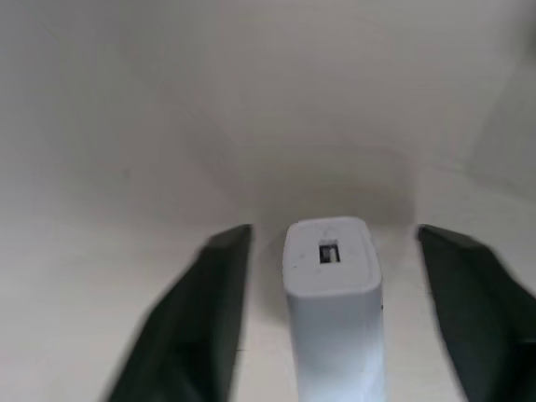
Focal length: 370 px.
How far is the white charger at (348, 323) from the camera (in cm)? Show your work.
Real size ≈ 2.2 cm
Opposite edges: (290, 326), (382, 322)
Size in pixels = sqrt((382 - 290)^2 + (326 - 322)^2) = 92 px
Distance = focal length * real size / size in pixels = 370 * 2.2 / 92 = 8.8 cm
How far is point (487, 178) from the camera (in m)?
0.11
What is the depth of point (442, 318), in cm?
9.3
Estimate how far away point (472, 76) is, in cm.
9.6
